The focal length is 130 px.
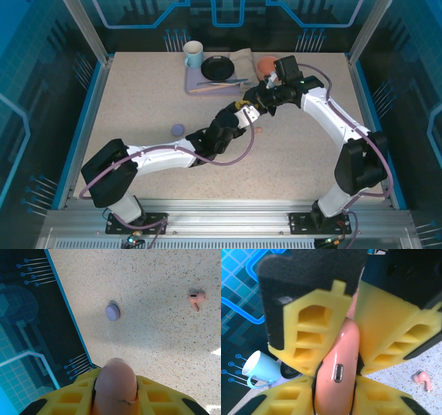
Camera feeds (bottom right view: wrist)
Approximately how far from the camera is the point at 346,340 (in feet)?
0.205

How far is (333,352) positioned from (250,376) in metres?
0.425

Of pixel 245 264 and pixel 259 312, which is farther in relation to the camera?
pixel 259 312

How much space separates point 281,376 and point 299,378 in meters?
0.429

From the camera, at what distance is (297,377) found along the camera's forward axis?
39.9cm

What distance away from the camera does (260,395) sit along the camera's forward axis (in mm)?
62

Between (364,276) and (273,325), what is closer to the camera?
(273,325)

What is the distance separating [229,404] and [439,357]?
0.704 metres

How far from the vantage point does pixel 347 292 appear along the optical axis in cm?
3.6

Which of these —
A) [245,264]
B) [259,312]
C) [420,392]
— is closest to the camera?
[420,392]

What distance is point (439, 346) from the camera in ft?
0.781

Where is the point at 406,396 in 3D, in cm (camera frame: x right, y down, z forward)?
(3.5, 3.0, 6.2)

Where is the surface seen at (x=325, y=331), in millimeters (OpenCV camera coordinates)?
(-2, 0, 47)

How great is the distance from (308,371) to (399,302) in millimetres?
55

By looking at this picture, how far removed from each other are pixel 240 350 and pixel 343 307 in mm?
556

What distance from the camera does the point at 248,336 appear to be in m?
0.477

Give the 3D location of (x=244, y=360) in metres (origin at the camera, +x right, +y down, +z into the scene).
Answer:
(-0.326, 0.107, 0.497)

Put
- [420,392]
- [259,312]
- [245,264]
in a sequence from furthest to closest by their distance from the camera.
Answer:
1. [259,312]
2. [245,264]
3. [420,392]

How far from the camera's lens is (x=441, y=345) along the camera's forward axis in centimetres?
23.6

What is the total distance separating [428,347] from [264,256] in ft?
1.646

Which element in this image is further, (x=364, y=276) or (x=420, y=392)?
(x=420, y=392)

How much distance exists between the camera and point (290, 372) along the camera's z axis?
1.386ft

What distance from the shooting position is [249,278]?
0.419 m
